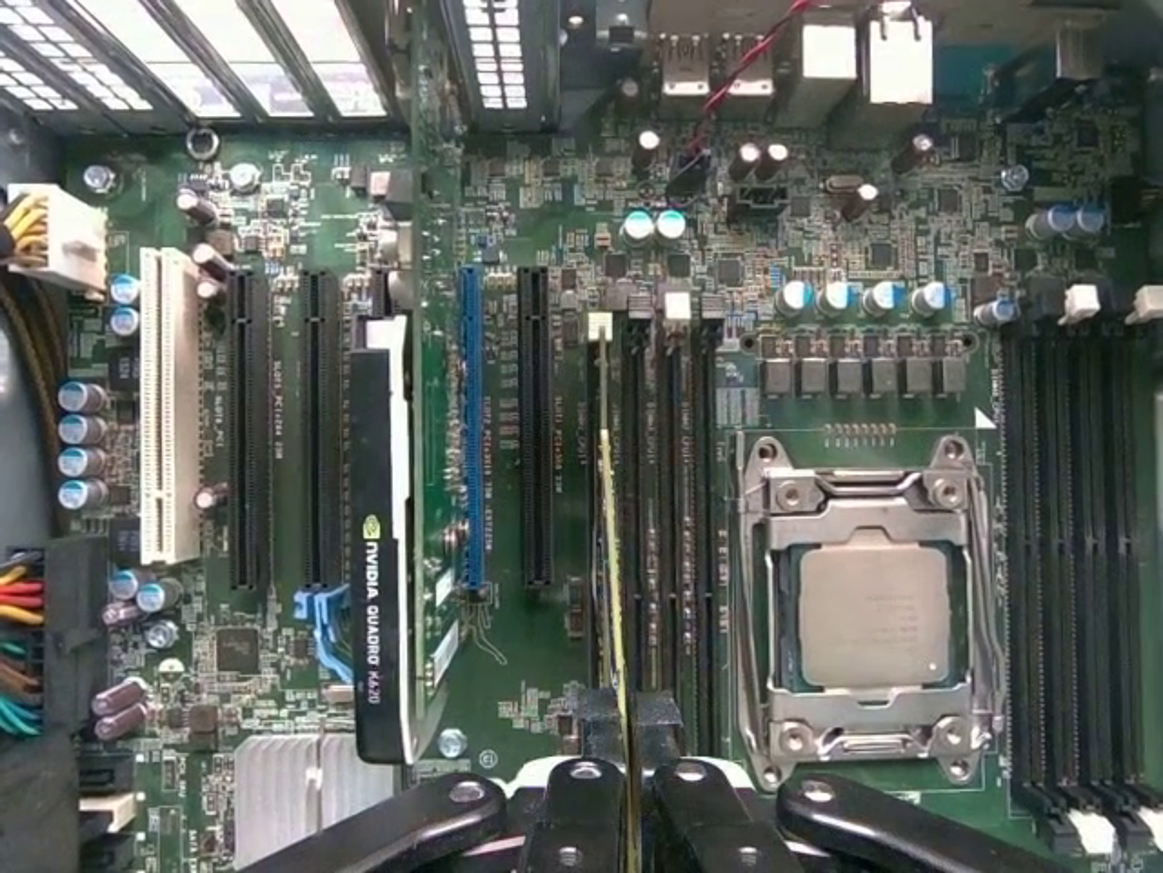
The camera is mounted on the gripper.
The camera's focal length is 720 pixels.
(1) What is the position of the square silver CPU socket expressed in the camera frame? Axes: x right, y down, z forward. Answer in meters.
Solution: (0.084, 0.047, 0.205)
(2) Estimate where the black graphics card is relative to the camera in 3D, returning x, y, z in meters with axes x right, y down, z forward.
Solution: (-0.038, 0.019, 0.140)
